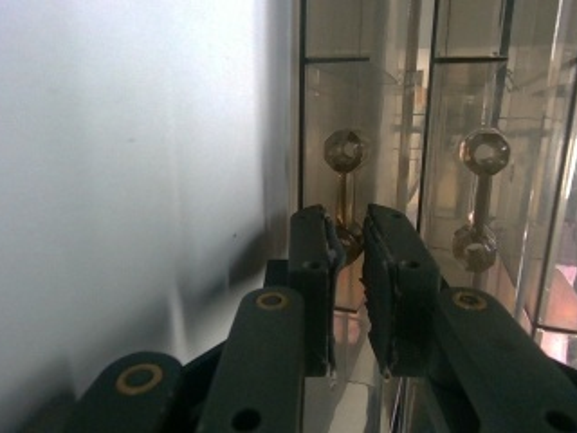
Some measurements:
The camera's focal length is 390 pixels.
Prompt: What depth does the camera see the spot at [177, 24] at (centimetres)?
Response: 6.6 cm

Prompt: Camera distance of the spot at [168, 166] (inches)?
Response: 2.7 in

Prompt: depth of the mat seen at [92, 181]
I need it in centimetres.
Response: 5.5 cm

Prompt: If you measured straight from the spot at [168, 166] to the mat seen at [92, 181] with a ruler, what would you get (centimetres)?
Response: 1.5 cm

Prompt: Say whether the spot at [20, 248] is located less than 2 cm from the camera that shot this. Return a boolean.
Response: False

